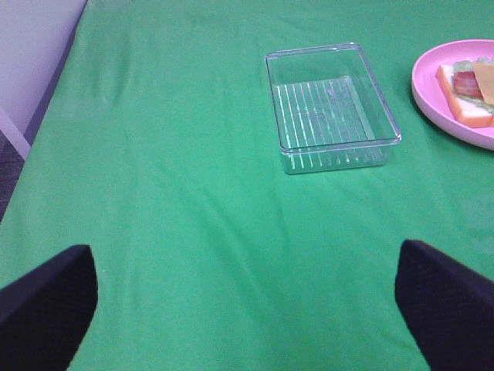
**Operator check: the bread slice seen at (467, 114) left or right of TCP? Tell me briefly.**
Right!

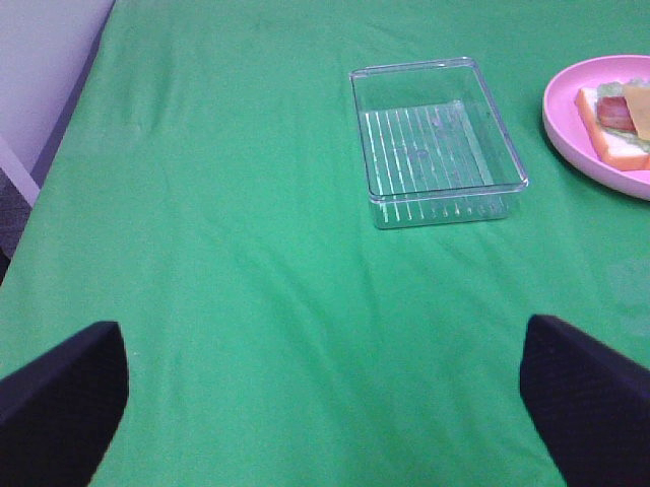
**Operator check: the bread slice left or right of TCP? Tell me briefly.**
Right!

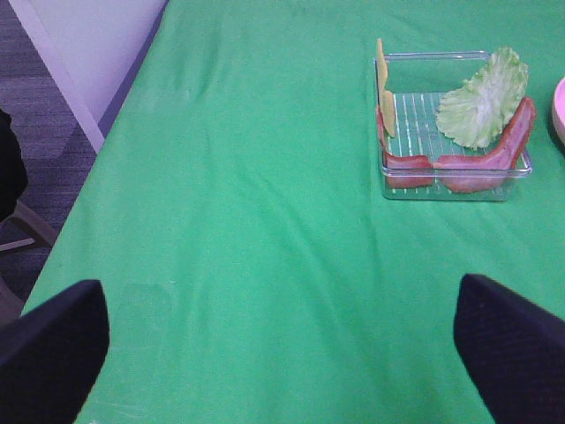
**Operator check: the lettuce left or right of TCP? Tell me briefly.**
Right!

